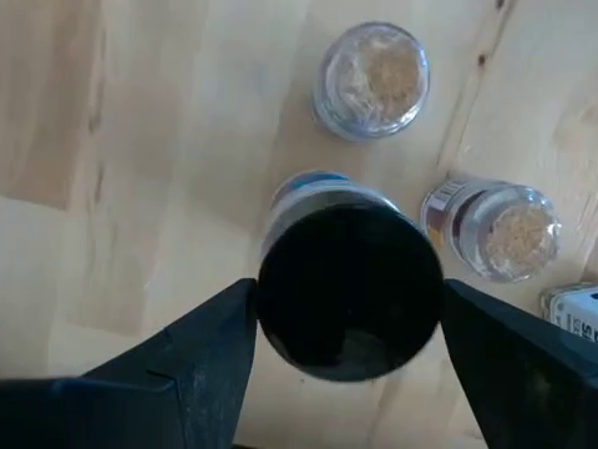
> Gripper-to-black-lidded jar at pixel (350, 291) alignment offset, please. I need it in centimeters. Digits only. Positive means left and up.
[0.1, 0.6]
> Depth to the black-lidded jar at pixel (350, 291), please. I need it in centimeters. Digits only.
10.0
